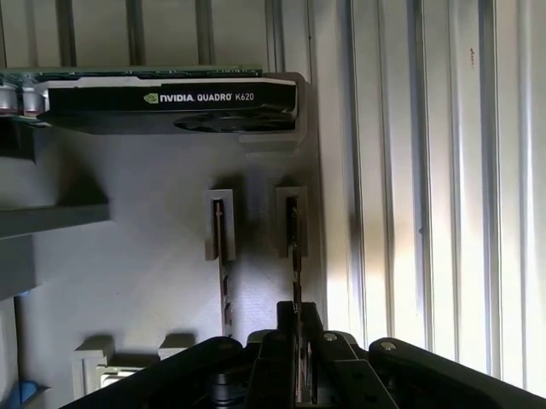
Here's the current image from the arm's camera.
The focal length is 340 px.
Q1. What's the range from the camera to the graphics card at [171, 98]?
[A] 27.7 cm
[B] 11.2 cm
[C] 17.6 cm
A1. B

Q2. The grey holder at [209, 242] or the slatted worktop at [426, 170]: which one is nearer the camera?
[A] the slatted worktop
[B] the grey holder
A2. B

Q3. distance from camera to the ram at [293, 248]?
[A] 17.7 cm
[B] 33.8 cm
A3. A

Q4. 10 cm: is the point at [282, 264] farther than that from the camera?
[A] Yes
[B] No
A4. A

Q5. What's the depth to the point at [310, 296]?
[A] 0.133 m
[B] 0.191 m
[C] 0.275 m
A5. B

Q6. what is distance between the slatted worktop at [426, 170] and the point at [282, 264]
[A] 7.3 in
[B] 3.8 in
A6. B

